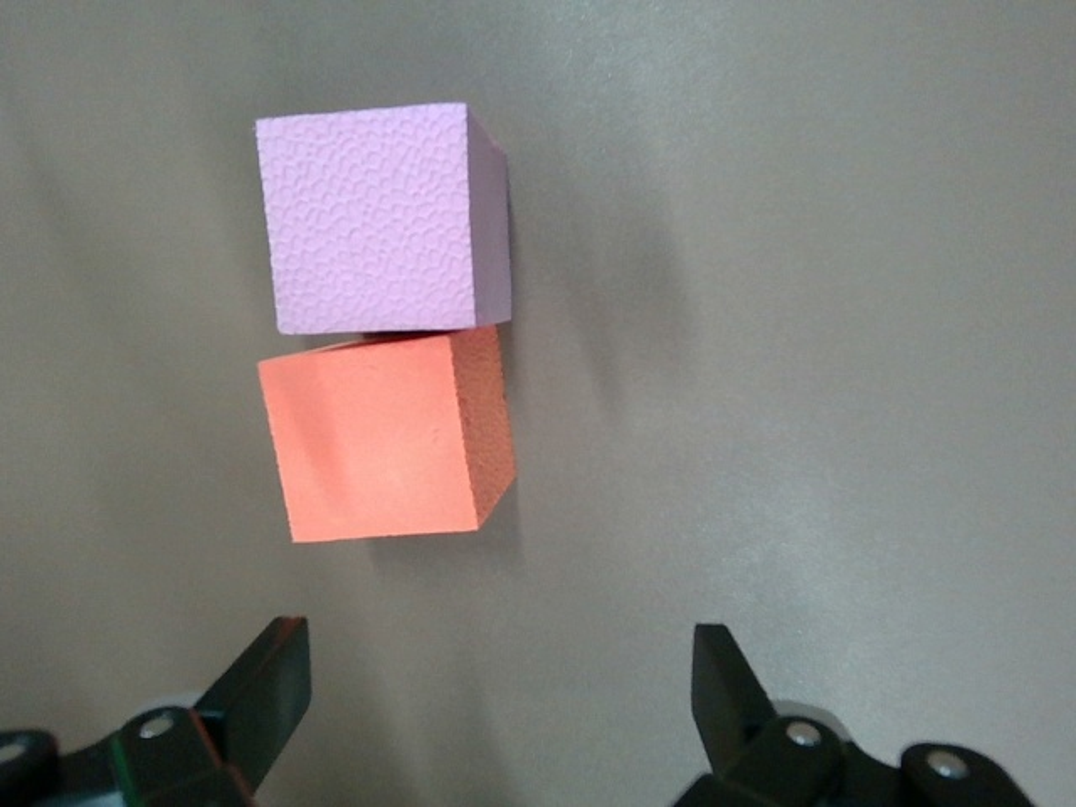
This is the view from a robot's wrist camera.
In a y-up frame laid over the photo, is the y component of the offset vector from the red block at (390,429) toward the pink block at (387,200) negative or positive?

positive

Sweeping a ruler's edge top-to-bottom across the picture, which object does it meet first, the red block at (390,429) or the pink block at (387,200)?

the pink block

